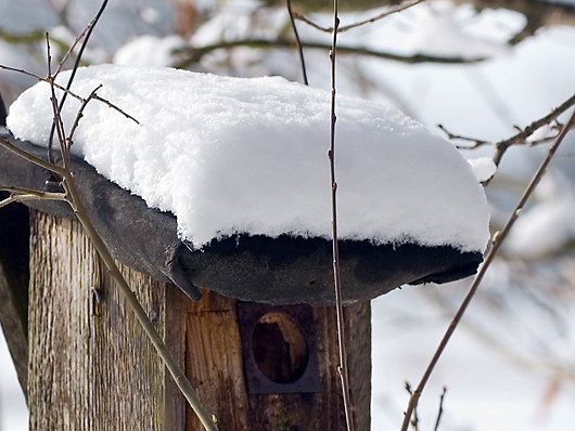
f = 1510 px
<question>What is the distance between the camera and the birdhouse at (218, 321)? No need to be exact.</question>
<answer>40 inches</answer>
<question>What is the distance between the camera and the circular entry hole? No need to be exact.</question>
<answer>42 inches</answer>
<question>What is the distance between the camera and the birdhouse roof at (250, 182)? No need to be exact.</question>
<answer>36 inches</answer>
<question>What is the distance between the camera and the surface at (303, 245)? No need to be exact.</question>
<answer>37 inches</answer>
